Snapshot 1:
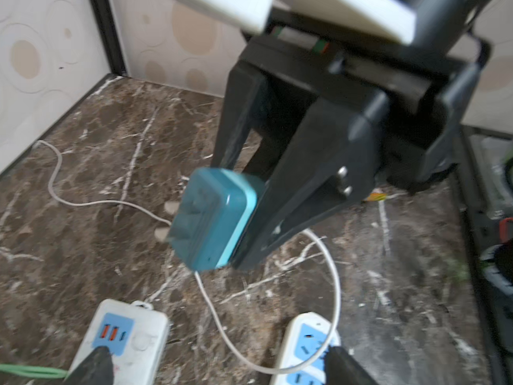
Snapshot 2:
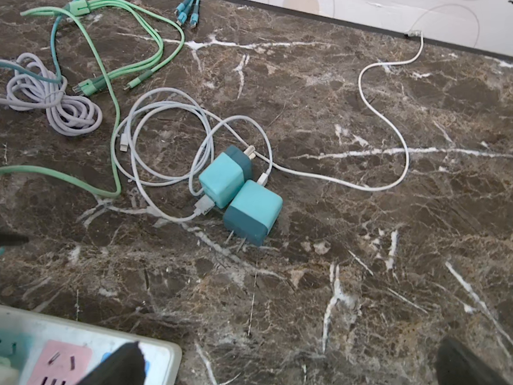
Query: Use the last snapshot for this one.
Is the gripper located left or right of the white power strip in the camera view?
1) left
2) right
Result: 2)
